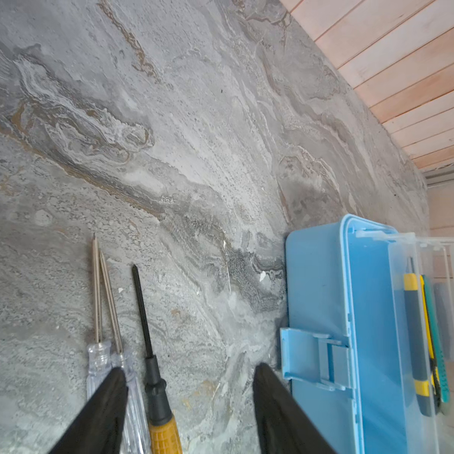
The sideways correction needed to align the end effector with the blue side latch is 12.6 centimeters to the right.
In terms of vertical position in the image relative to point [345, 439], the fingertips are further up.
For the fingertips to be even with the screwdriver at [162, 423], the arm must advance 4.6 centimeters.
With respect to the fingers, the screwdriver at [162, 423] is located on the left.
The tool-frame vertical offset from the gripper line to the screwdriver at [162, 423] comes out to 10.8 centimeters down.
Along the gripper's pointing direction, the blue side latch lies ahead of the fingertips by 10.9 centimeters.
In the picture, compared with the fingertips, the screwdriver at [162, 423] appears lower.
